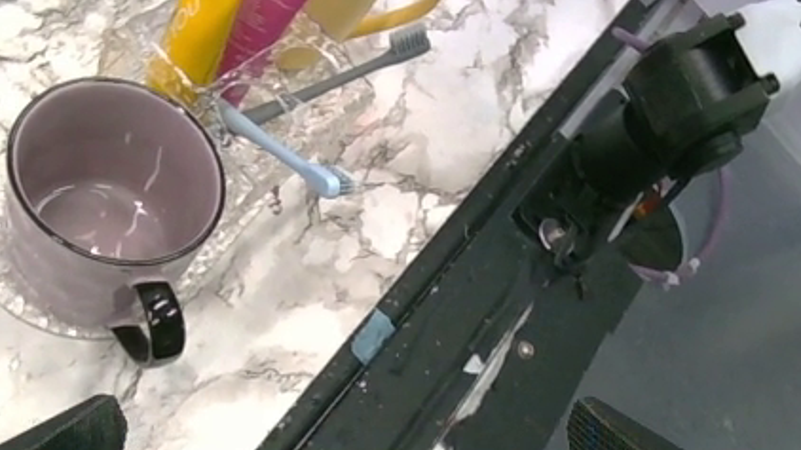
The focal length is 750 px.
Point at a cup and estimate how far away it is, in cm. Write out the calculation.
Position in the image: (112, 169)
Edge pixels: (73, 323), (140, 85)
Span in the image = √((140 − 73)² + (323 − 85)²) = 247 px
Actual span ≈ 11.3 cm
Distance = focal length × actual span / span in the image = 750 × 11.3 / 247 = 34.3 cm
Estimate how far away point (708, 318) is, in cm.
60.3
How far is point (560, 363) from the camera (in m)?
0.511
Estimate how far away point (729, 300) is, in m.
0.624
